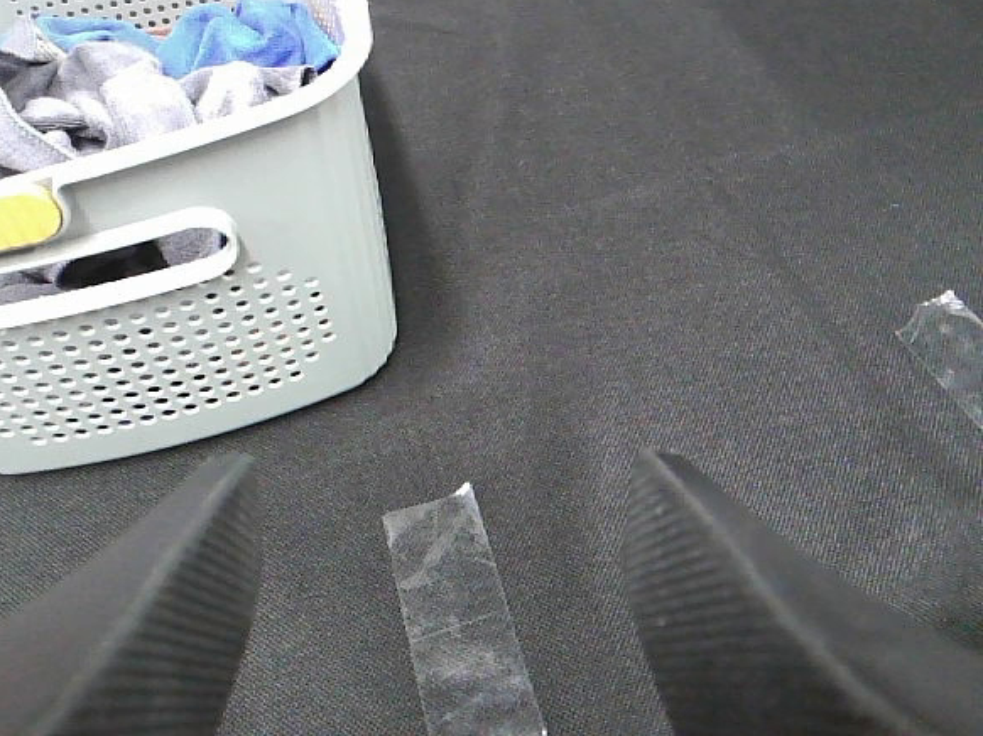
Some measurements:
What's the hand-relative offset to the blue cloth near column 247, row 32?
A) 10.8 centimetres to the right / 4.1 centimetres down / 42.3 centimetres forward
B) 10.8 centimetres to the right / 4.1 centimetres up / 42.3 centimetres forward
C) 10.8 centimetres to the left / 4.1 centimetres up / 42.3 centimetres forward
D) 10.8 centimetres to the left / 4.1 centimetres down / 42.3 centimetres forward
C) 10.8 centimetres to the left / 4.1 centimetres up / 42.3 centimetres forward
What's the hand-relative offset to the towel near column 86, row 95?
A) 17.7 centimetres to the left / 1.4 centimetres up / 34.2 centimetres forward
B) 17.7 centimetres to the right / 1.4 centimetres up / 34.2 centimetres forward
A) 17.7 centimetres to the left / 1.4 centimetres up / 34.2 centimetres forward
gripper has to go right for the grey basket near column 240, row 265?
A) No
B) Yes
A) No
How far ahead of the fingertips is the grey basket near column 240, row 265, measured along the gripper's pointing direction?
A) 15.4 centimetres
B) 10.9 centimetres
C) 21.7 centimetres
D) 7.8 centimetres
C) 21.7 centimetres
